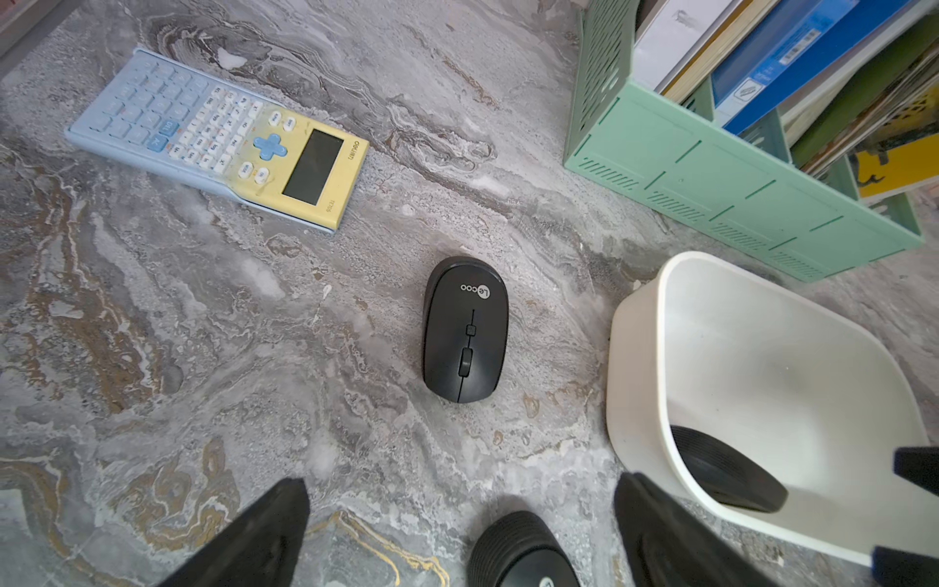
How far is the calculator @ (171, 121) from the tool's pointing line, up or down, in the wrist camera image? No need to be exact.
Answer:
9 centimetres up.
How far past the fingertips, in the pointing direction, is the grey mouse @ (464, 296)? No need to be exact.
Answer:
13 centimetres.
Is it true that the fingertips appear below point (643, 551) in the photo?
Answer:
No.
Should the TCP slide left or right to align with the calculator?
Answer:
Left.
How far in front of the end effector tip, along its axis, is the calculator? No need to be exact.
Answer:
18 centimetres.
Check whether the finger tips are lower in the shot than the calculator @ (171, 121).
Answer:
Yes.
